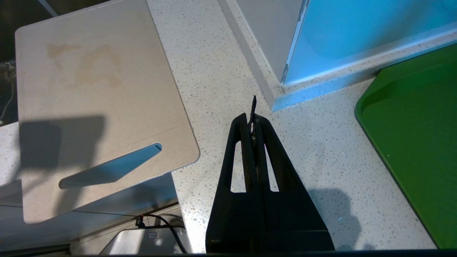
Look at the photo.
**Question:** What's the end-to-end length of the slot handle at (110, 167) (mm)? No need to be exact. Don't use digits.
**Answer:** One hundred thirty-seven millimetres.

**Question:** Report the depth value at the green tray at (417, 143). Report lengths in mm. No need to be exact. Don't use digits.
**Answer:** Three hundred thirty-one millimetres.

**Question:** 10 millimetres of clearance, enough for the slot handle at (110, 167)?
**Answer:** No.

